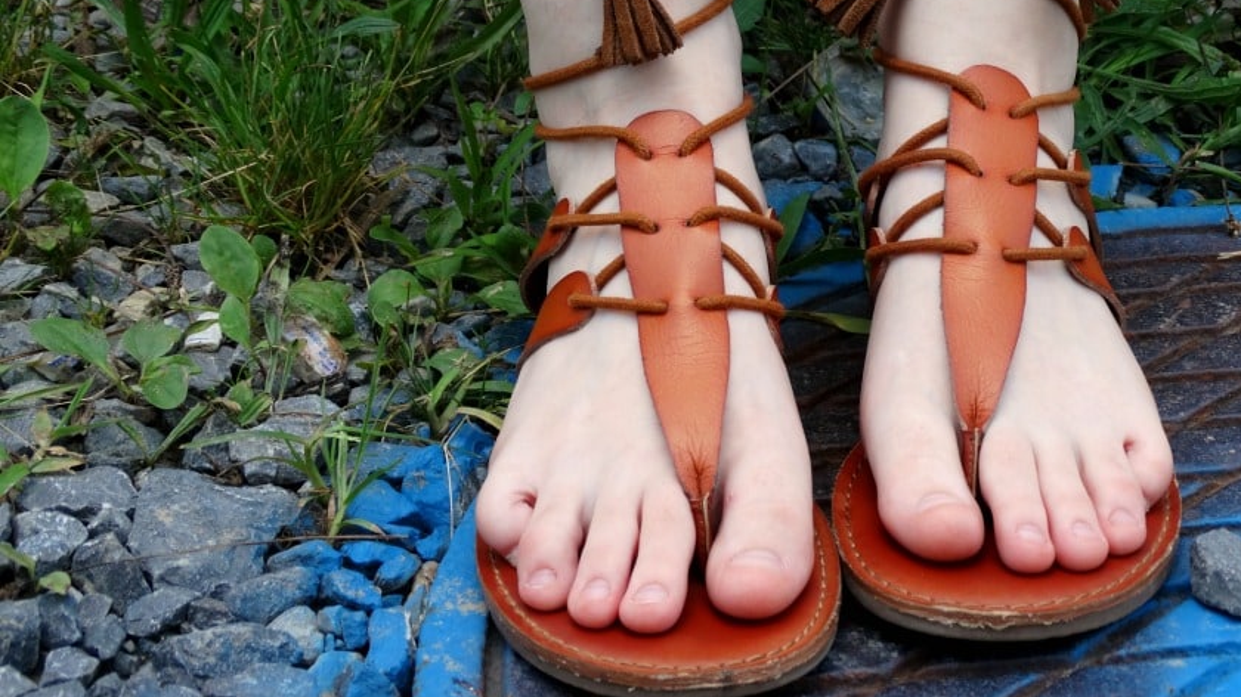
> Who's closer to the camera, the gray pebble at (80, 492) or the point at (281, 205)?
The gray pebble at (80, 492)
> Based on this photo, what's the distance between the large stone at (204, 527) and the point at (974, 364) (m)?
Around 0.239m
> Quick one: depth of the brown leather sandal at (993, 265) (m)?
Around 0.675m
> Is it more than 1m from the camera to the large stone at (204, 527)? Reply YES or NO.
NO
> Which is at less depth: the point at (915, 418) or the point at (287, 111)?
The point at (915, 418)
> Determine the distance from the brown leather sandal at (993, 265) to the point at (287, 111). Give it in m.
Around 0.272m
